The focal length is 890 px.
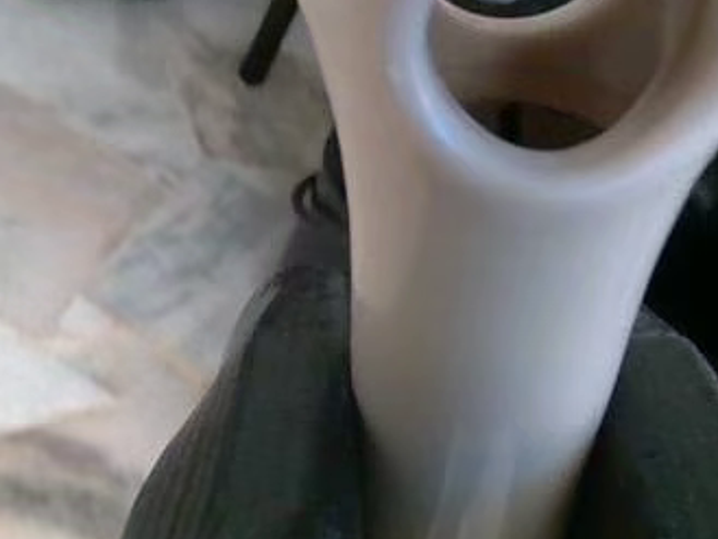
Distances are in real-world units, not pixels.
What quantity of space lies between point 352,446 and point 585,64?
0.110 feet

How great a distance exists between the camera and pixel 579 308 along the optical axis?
0.198ft

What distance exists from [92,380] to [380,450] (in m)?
0.974

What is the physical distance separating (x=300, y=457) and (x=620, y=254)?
0.026 m

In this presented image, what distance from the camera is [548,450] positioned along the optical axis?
6.8 centimetres

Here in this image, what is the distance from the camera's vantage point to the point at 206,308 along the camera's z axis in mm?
1121

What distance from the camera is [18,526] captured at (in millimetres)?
871

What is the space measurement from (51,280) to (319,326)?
1034 millimetres

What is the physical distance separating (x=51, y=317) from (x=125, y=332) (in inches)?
3.31

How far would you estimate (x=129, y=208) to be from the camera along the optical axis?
1.167 m

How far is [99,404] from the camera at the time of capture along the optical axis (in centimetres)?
97.8

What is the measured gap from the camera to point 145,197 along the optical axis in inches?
46.83

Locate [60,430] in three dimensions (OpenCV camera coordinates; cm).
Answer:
(-31.2, 16.9, 94.3)

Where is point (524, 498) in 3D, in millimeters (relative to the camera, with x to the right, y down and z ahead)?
(13, 18, 72)

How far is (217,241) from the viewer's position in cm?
119.9

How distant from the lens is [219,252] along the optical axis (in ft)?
3.903

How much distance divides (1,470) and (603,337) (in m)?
0.930

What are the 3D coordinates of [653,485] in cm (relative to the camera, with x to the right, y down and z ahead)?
(2.2, 1.6, 6.5)
